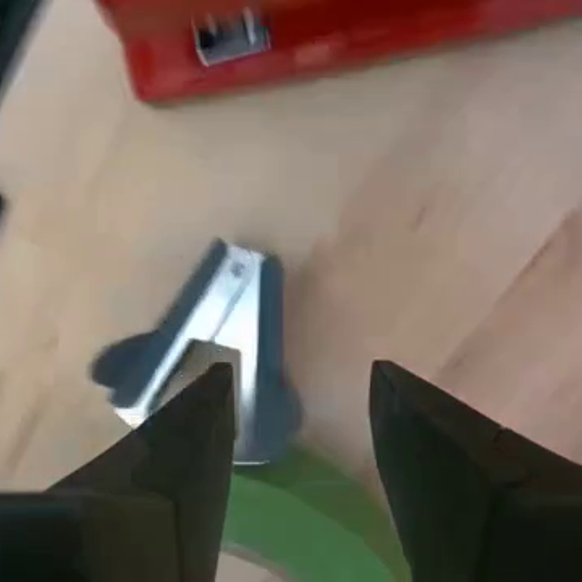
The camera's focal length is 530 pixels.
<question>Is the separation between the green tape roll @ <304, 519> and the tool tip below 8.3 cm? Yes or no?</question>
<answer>Yes.</answer>
